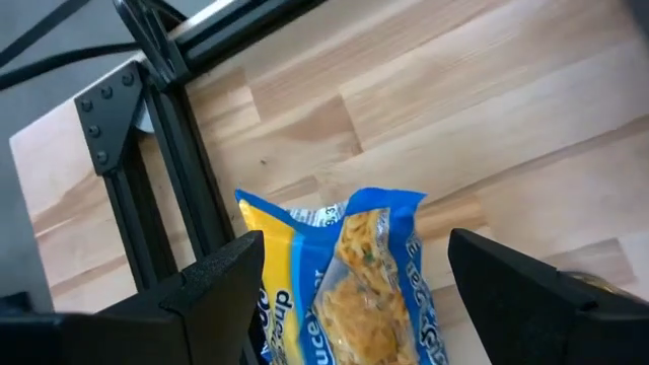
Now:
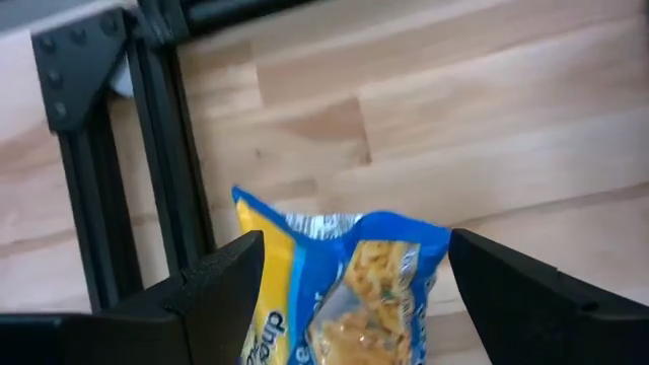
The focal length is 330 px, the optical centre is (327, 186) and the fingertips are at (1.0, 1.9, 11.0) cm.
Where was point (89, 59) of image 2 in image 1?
[117, 109]
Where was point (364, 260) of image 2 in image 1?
[349, 232]
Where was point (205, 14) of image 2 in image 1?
[200, 52]
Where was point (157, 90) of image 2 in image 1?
[172, 124]
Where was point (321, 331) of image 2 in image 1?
[323, 302]
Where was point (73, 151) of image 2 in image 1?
[116, 188]
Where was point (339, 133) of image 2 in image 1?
[329, 130]
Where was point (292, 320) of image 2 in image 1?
[297, 297]
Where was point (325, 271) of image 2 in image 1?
[324, 251]
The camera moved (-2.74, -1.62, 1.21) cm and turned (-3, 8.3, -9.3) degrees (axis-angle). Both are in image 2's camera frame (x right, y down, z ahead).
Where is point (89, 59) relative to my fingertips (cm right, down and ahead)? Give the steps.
In image 1: (117, 109)
Lens distortion: small
Corrected for the turn = (117, 109) rotated by (3, -8.3, 9.3) degrees = (58, 39)
Disparity in x = 58 - 89 = -31 px
Pixels from centre = 58 - 327 = -269 px
Depth = (focal length * move right - pixels from centre * move ahead) / disparity = (330 * (-2.74) - (-269) * 1.21) / (-31) = (-904.2 - (-325.49)) / (-31) = -578.71 / (-31) = 18.7 cm
Right of the camera ≈ -13.7 cm
Down from the camera ≈ -7.3 cm
From the fingertips = (right, down, depth) - fingertips = (-13.7, -7.3, 18.7) - (1.0, 1.9, 11.0) = (-14.7, -9.2, 7.7) cm
Is that point where the fingertips would close? no
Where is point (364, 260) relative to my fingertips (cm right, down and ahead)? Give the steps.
In image 1: (349, 232)
Lens distortion: small
Corrected for the turn = (349, 232) rotated by (3, -8.3, 9.3) degrees = (295, 214)
Disparity in x = 295 - 364 = -69 px
Pixels from centre = 295 - 327 = -32 px
Depth = (focal length * move right - pixels from centre * move ahead) / disparity = (330 * (-2.74) - (-32) * 1.21) / (-69) = (-904.2 - (-38.72)) / (-69) = -865.48 / (-69) = 12.5 cm
Right of the camera = (x - centre x) * depth / focal length = (364 - 327) * 12.5 / 330 = 1.4 cm
Down from the camera = (y - centre y) * depth / focal length = (260 - 186) * 12.5 / 330 = 2.8 cm
From the fingertips = (right, down, depth) - fingertips = (1.4, 2.8, 12.5) - (1.0, 1.9, 11.0) = (0.4, 0.9, 1.5) cm
Is that point where the fingertips would close? maybe
